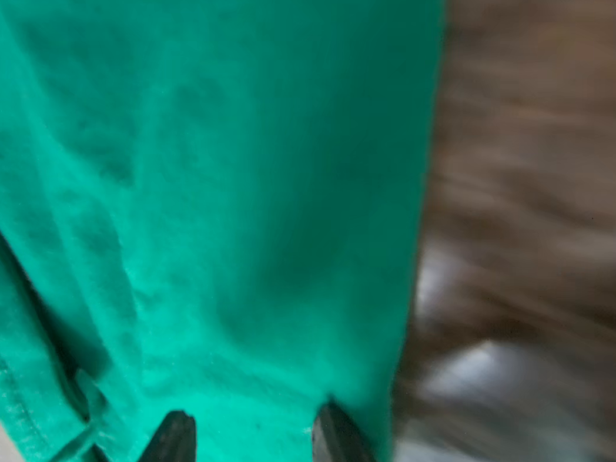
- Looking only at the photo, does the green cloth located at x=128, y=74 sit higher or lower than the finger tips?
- The green cloth located at x=128, y=74 is higher in the photo.
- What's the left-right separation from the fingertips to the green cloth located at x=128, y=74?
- My estimate is 2.6cm left.
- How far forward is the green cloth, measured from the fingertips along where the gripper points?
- Close to 1.9cm.
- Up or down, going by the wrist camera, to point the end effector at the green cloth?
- The answer is up.
